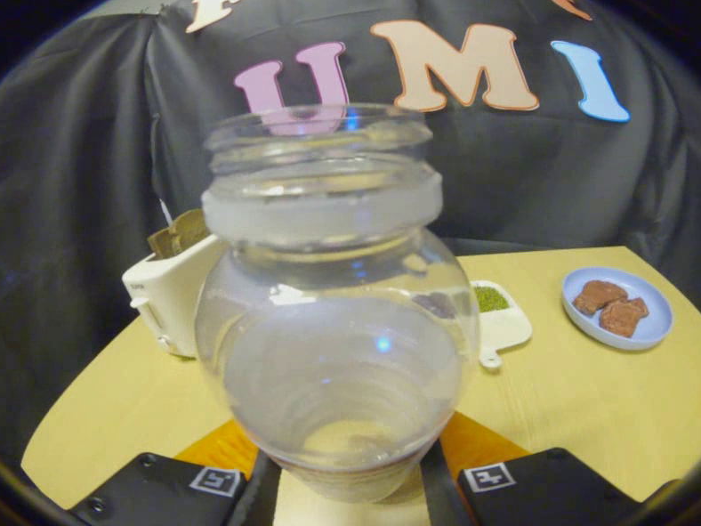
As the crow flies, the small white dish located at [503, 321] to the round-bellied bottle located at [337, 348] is 342mm.
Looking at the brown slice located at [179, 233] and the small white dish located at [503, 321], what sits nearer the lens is the small white dish.
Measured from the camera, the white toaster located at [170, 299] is 319mm away.
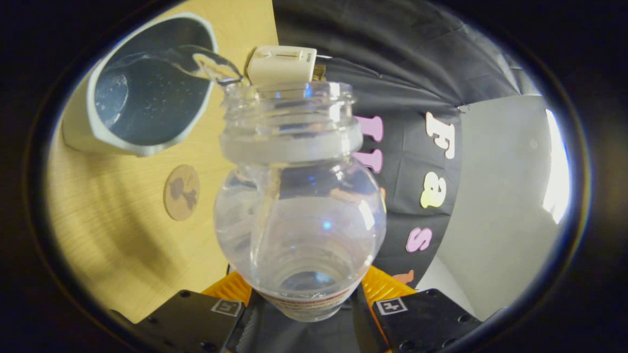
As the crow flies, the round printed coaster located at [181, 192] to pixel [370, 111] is 952mm.
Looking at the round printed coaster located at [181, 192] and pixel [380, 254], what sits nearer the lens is the round printed coaster located at [181, 192].
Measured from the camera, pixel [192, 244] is 227mm away.
